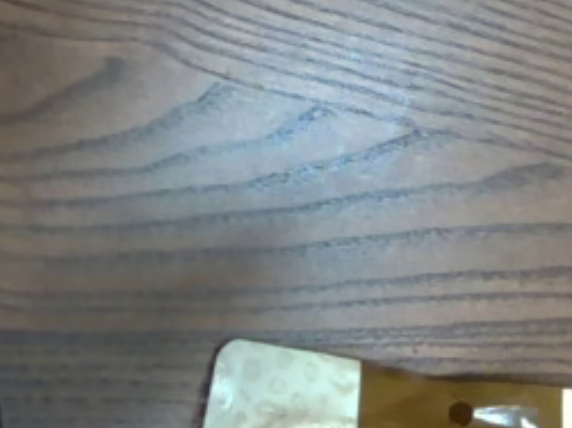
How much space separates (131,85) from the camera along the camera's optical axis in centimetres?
21.4

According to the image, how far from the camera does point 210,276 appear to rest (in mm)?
224

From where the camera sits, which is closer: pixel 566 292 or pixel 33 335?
pixel 33 335

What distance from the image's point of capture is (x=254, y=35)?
219mm

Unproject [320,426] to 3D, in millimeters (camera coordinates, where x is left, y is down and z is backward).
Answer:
(-10, 62, -221)

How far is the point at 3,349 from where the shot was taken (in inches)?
8.44

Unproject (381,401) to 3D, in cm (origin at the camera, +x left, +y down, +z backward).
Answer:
(-3.0, 5.7, -23.0)

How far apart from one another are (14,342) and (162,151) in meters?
0.07

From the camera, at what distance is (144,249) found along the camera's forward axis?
22.0cm

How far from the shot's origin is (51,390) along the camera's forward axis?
0.716 ft

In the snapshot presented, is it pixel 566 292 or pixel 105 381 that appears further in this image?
pixel 566 292

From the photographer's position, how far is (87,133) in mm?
213

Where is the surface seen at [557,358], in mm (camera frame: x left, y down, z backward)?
(-93, 50, -252)

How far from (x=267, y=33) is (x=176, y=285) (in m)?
0.08

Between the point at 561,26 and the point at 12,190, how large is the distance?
180mm

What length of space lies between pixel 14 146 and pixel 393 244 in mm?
115

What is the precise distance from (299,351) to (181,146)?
72 millimetres

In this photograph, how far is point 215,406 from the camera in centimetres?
22.6

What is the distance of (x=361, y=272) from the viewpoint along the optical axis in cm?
23.4

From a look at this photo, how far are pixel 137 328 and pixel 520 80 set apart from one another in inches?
5.68

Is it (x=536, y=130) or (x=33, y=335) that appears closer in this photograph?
(x=33, y=335)
